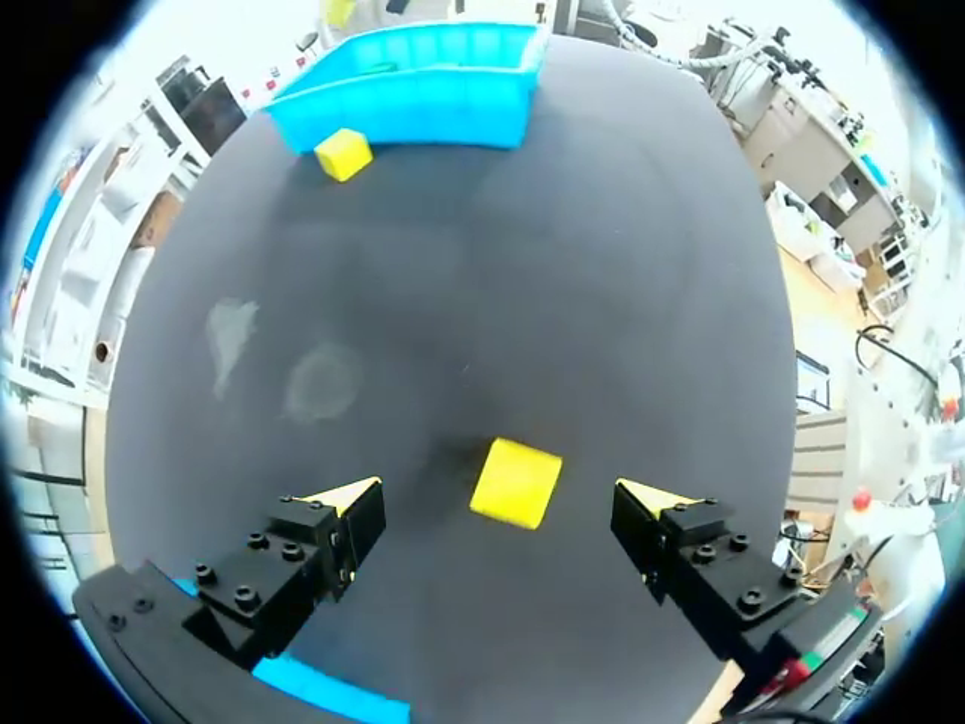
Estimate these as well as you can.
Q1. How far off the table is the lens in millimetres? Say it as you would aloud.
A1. One hundred sixty-two millimetres.

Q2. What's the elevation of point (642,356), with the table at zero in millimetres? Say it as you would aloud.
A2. Zero millimetres.

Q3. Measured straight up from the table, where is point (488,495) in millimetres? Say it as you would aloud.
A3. Thirty-one millimetres.

